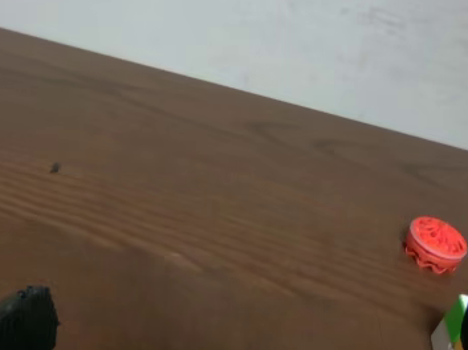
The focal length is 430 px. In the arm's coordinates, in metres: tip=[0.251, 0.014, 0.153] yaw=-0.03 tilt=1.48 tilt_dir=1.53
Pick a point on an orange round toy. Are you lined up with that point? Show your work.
Orange round toy: at (436, 244)
Where the gripper would land if it went straight down: below the picture
Offset right in the picture: about 0.198 m
Offset up in the picture: about 0.220 m
Picture right, in the arm's axes = (cos(yaw), sin(yaw)) = (cos(-0.03), sin(-0.03)) = (1.000, -0.030)
Picture up, in the arm's axes = (-sin(yaw), cos(yaw)) = (0.030, 1.000)
Move = offset right * picture right + offset up * picture up = 0.198 * (1.000, -0.030) + 0.220 * (0.030, 1.000) = (0.205, 0.214) m
Goal = tip + move = (0.251, 0.014) + (0.205, 0.214) = (0.456, 0.228) m
Distance to move = sqrt(0.205^2 + 0.214^2) = 0.296 m
Lined up (within 0.02 m)? 0.296 >= 0.02, so no
